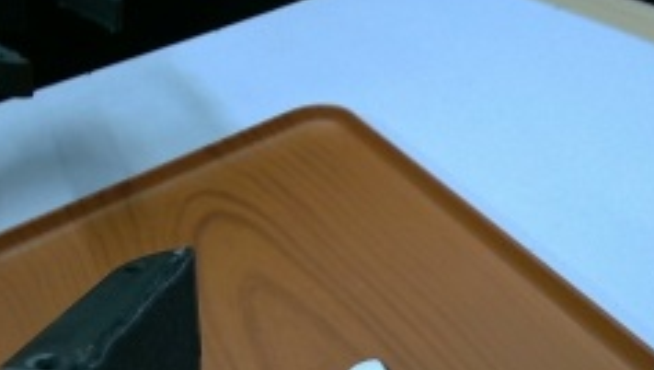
which is deeper the tray @ [271, 247] or the surface at [384, 365]
The tray @ [271, 247].
Tell me how far into the scene the surface at [550, 305] sits, measured from the camera.
27.4 cm.
Tell me the distance from the camera to the surface at [437, 310].
28.5 cm.
What is the depth value of the surface at [351, 252]?
32.8 cm.
From where this photo was taken, how far away is the surface at [293, 70]?
52.1 cm.
Q: distance between the tray @ [271, 247] and the surface at [293, 70]?
22.1 cm.
Identify the one closer to the camera: the surface at [539, 236] or the surface at [78, 365].
The surface at [78, 365].
Between the surface at [550, 305] and the surface at [384, 365], how far is it?
8.5 cm.
